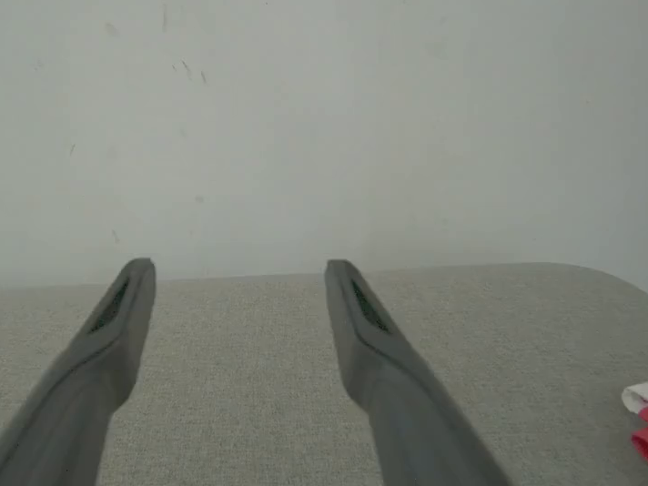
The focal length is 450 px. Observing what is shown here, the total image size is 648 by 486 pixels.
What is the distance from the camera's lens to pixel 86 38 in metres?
0.471

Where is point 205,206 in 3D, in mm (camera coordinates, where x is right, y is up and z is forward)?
(-157, 50, 574)

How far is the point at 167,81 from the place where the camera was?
502mm

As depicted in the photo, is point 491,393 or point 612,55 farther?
point 612,55

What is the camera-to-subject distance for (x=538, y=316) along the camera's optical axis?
0.402m

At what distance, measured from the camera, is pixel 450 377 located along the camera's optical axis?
32.1 centimetres

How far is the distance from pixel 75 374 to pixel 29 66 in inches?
22.01

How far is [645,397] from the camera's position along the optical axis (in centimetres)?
27.4

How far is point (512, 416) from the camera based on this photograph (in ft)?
0.955

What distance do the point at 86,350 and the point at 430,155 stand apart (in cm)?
54.4

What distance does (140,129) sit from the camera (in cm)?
52.2

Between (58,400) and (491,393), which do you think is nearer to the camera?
(58,400)

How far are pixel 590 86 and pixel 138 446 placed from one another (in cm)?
59.3

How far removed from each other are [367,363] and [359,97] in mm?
491

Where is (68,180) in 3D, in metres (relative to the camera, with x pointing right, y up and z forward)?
(-0.334, 0.084, 0.540)

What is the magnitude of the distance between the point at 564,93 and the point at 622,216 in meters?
0.191

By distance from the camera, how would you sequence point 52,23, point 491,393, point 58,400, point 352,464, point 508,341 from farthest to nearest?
point 52,23, point 508,341, point 491,393, point 352,464, point 58,400

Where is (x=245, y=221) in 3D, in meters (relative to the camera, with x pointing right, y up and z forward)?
(-0.106, 0.030, 0.589)

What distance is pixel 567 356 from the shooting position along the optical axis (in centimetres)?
35.0

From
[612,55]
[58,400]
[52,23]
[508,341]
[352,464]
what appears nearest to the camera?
[58,400]

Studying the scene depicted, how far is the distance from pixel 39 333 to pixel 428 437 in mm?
388

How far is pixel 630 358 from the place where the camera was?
13.88 inches

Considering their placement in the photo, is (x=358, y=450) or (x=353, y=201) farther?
(x=353, y=201)
